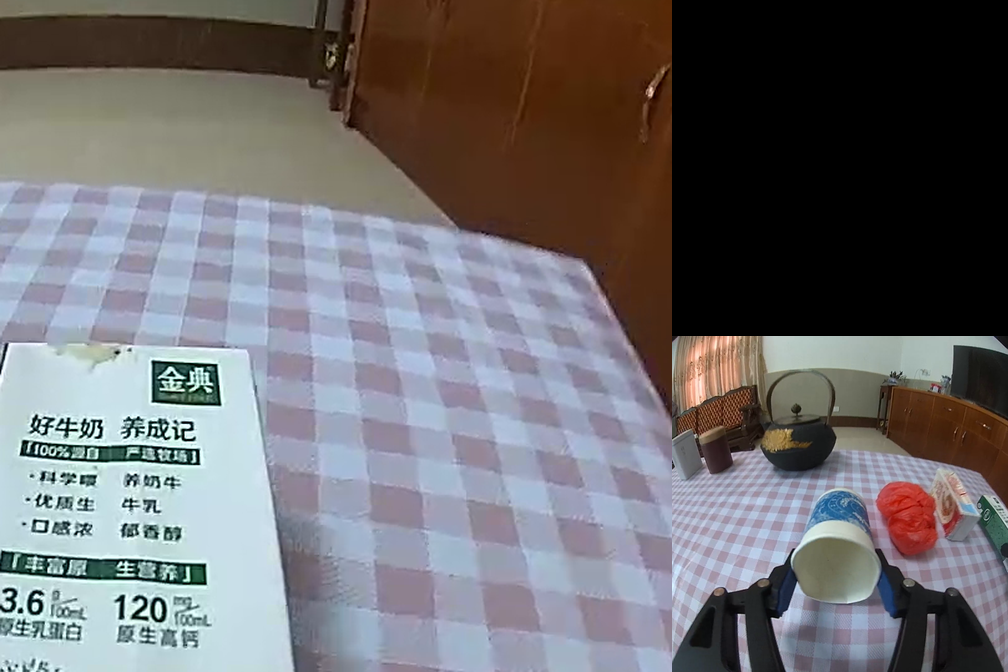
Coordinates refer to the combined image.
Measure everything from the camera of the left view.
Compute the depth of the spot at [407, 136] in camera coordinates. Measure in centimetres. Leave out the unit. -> 182.2
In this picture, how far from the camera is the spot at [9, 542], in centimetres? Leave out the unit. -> 10.7
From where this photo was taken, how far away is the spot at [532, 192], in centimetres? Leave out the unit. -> 137.7
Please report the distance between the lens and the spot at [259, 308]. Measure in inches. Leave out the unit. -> 10.7
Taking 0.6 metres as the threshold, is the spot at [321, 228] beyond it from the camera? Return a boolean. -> False
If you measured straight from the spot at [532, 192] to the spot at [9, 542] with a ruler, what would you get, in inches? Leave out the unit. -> 54.0
